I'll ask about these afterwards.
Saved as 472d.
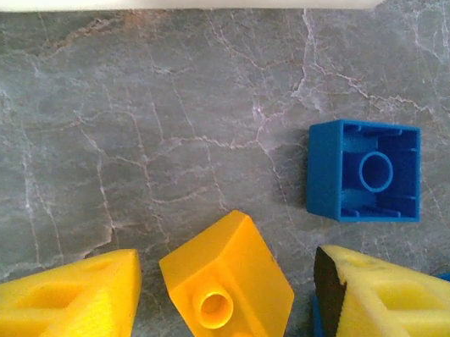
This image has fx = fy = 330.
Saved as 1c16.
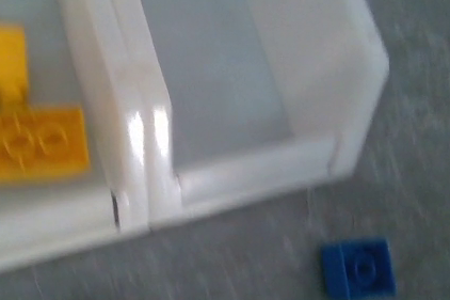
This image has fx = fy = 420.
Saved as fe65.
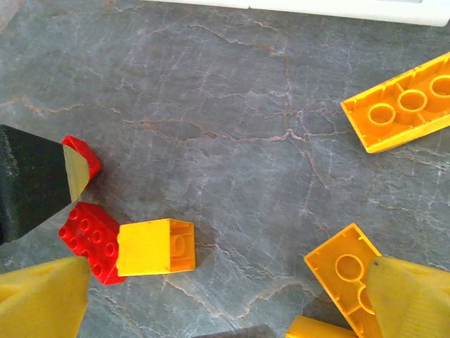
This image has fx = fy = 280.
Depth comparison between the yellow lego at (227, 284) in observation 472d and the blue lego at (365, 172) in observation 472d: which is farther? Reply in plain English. Ranking the yellow lego at (227, 284) in observation 472d and the blue lego at (365, 172) in observation 472d by depth, the farther comes out as the blue lego.
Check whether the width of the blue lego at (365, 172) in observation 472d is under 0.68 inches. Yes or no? No.
